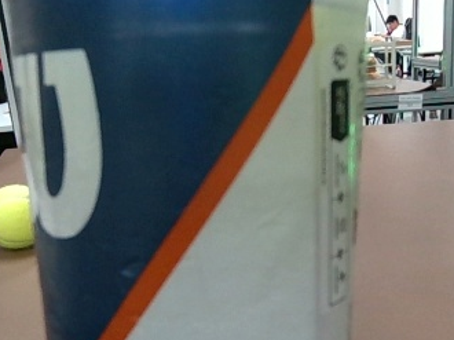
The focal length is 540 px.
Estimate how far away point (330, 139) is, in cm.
9.1
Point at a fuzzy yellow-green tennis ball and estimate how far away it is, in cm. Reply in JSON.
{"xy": [6, 209], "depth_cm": 54.3}
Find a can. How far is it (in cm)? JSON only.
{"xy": [189, 65], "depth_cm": 8.0}
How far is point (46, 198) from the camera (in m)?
0.09
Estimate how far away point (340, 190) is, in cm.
9.4
